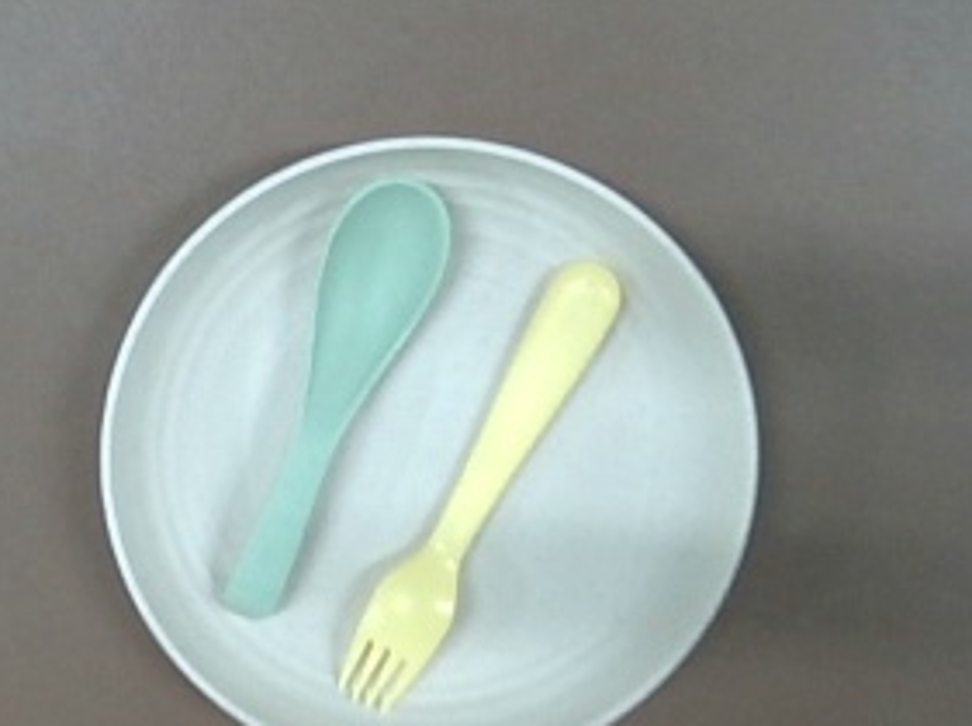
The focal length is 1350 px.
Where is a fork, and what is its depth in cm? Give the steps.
Pixel: (406, 627)
Opposite edges: (360, 703), (604, 269)
Size in pixels = sqrt((604 - 360)^2 + (703 - 269)^2) = 498 px
Real size: about 16.0 cm
Depth = focal length * real size / size in pixels = 1350 * 16.0 / 498 = 43.4 cm
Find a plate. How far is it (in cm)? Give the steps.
Pixel: (603, 561)
Opposite edges: (102, 458), (755, 458)
Size in pixels = 755 - 102 = 653 px
Real size: about 20.4 cm
Depth = focal length * real size / size in pixels = 1350 * 20.4 / 653 = 42.2 cm
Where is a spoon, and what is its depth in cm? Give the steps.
Pixel: (382, 257)
Opposite edges: (268, 612), (411, 182)
Size in pixels = sqrt((411 - 268)^2 + (612 - 182)^2) = 453 px
Real size: about 14.4 cm
Depth = focal length * real size / size in pixels = 1350 * 14.4 / 453 = 42.9 cm
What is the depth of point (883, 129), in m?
0.412
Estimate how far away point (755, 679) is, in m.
0.449
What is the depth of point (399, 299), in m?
0.408
